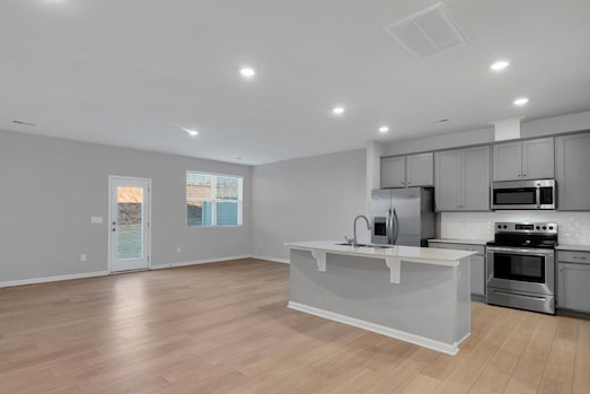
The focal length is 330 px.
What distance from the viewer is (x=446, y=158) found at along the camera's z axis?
5.58 metres

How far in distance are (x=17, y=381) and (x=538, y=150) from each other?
6329mm

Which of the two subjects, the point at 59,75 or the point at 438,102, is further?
the point at 438,102

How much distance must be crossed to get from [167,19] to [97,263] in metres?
5.61

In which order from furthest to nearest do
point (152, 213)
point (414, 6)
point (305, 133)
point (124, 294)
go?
1. point (152, 213)
2. point (305, 133)
3. point (124, 294)
4. point (414, 6)

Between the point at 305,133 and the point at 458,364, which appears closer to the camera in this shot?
the point at 458,364

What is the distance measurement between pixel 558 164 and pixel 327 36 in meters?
3.88

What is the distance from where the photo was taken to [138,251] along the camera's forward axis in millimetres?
6945

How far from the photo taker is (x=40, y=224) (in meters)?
5.60

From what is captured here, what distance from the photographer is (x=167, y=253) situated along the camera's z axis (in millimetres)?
7408

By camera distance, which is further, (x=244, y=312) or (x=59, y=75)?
(x=244, y=312)

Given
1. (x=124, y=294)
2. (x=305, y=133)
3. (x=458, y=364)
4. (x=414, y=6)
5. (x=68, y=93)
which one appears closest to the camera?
(x=414, y=6)

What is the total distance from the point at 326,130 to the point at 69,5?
402cm

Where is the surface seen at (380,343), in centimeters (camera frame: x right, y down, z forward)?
(83, 144, 321)

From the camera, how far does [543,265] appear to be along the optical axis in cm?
439

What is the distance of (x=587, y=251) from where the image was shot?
4113mm

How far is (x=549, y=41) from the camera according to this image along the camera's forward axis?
111 inches

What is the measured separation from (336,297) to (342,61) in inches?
100

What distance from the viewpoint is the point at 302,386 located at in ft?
7.79

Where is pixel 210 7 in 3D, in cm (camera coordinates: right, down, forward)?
(-58, -127, 224)

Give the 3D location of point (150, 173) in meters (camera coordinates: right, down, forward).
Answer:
(-3.24, -0.52, 7.18)

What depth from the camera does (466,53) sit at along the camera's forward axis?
9.85ft

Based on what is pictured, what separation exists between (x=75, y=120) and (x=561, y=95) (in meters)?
6.36
